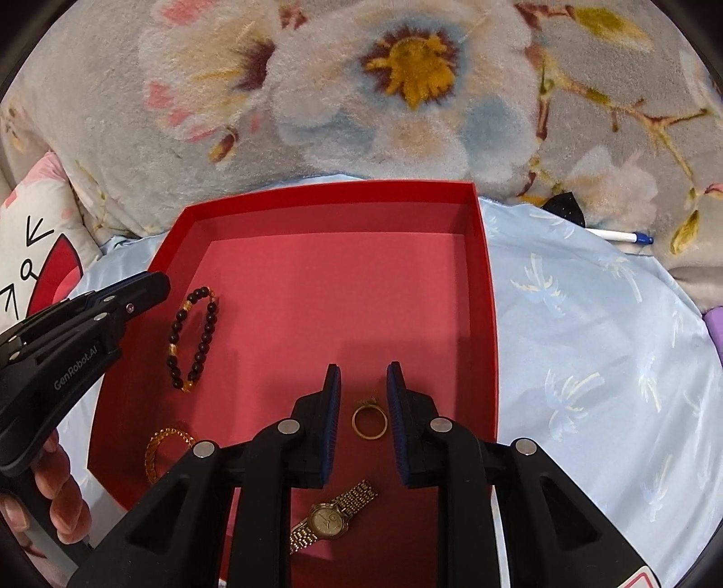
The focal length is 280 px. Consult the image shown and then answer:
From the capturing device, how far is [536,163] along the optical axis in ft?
0.629

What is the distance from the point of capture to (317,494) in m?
0.127

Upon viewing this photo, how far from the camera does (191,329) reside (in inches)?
7.72

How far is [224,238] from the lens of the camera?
23.9cm

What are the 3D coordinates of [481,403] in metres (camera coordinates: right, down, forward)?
(0.054, 0.046, 0.115)

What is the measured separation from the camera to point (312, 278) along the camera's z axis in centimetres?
19.9

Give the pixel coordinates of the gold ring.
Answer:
(369, 422)

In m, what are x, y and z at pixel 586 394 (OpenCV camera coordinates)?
(0.140, 0.057, 0.127)

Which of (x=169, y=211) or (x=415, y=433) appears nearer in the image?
(x=415, y=433)

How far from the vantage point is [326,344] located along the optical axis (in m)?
0.172

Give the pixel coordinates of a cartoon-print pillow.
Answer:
(32, 253)

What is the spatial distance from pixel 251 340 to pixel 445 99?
228mm

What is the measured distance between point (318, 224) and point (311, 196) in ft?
0.089

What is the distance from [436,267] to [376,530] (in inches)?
6.62

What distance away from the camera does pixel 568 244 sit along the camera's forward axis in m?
0.186

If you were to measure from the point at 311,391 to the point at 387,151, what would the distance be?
0.202 meters

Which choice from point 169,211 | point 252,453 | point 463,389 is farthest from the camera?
point 169,211

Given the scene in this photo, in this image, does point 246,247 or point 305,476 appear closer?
point 305,476

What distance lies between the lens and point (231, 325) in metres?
0.191
